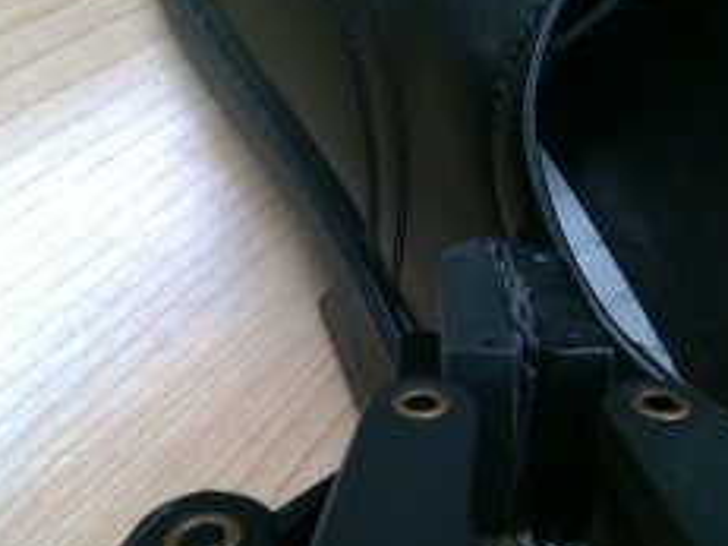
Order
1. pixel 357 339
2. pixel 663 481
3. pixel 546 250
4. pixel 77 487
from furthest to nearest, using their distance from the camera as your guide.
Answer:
pixel 357 339, pixel 77 487, pixel 546 250, pixel 663 481

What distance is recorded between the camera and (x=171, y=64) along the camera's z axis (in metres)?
0.18

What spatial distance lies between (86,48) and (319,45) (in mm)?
63

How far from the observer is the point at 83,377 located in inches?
5.99

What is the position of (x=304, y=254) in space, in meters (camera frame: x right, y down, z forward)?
(-0.015, -0.005, 0.177)

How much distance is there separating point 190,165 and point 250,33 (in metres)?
0.04

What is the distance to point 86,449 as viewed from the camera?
0.15 m

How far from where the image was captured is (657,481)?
0.06 meters

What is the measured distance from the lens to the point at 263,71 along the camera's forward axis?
0.17 metres

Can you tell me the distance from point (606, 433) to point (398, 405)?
0.074 ft

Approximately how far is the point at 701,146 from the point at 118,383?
151 mm

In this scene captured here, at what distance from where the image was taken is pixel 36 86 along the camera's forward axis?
16.8 centimetres

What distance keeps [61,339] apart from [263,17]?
0.09 metres

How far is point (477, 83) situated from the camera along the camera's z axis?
0.358ft

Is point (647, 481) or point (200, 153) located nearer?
point (647, 481)

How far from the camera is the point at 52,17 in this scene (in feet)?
0.57

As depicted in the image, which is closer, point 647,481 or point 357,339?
point 647,481

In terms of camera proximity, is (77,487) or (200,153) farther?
(200,153)

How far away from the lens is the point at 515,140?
4.12 inches

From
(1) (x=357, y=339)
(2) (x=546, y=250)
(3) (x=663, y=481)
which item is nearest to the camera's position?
(3) (x=663, y=481)

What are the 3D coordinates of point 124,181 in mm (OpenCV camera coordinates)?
(-56, -21, 168)

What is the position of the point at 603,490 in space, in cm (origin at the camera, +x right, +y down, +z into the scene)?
(2.9, 2.6, 7.8)

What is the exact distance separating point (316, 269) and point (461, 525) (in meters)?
0.12
